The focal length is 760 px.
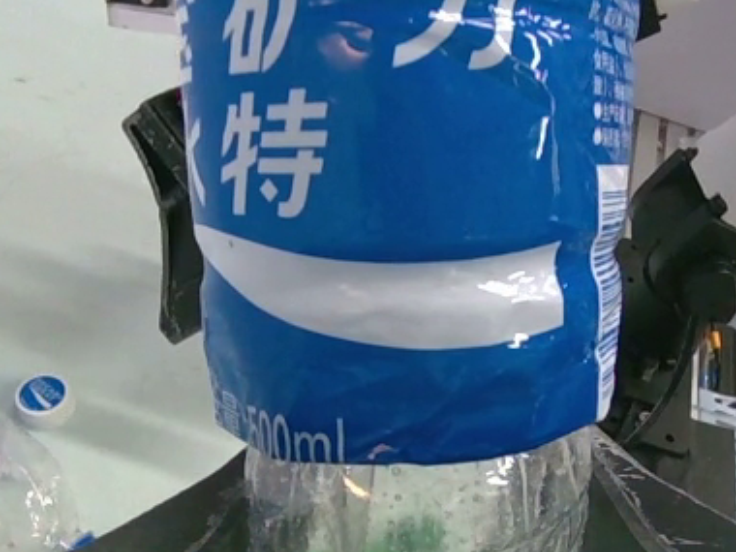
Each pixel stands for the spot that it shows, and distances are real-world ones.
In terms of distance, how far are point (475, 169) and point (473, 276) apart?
1.1 centimetres

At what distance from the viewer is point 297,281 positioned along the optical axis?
0.08 m

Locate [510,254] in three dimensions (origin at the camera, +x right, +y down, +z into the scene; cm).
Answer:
(1.5, -0.2, 8.1)

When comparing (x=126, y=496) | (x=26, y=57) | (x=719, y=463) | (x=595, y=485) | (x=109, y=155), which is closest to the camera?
(x=595, y=485)

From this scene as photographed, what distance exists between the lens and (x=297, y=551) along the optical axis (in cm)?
9.7

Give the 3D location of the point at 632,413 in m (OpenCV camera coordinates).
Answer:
(0.178, 0.092, 0.490)

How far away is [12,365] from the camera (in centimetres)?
48.2

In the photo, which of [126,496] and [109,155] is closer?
[126,496]

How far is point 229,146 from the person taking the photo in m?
0.08

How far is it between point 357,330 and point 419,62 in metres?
0.03

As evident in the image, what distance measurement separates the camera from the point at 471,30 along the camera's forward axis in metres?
0.08

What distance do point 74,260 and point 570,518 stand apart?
0.50 m

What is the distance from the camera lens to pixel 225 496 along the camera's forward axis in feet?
0.33

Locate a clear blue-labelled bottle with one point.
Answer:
(403, 159)

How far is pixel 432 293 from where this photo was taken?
0.261 feet

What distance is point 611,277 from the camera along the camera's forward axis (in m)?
0.09

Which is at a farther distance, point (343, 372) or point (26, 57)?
point (26, 57)
